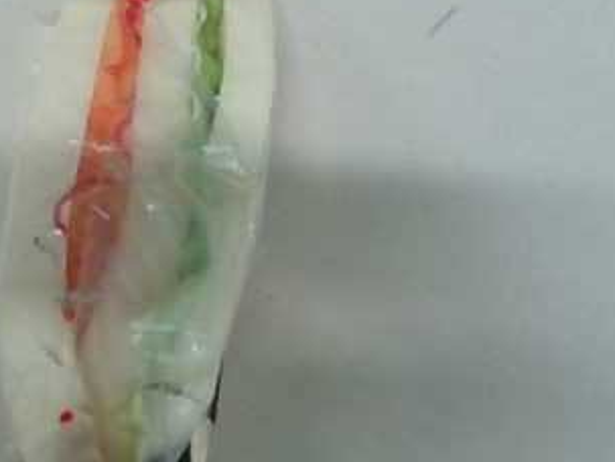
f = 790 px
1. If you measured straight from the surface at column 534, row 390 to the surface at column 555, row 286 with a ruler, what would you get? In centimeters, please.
about 3 centimeters
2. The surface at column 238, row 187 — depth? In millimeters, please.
about 137 millimeters
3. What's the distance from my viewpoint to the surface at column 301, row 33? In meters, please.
about 0.21 meters
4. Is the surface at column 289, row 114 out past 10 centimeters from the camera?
yes
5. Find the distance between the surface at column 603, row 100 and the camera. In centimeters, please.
about 23 centimeters
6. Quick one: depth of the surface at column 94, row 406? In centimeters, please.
about 12 centimeters
